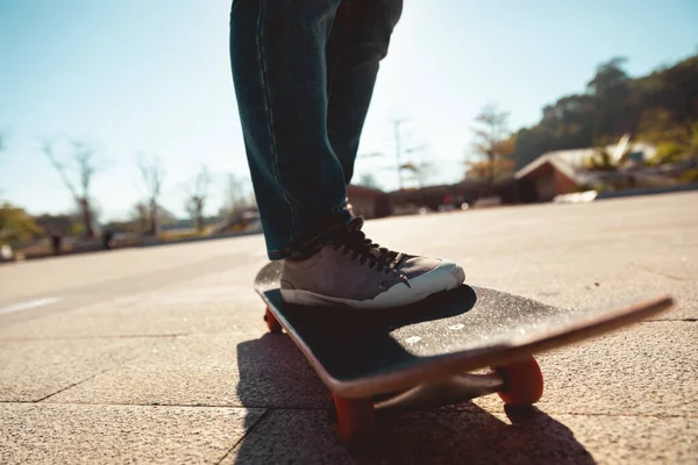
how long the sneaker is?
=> Estimated 0.261 m.
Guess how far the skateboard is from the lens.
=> It's 0.502 m away.
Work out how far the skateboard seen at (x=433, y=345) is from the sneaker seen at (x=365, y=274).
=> Around 0.201 m, point to point.
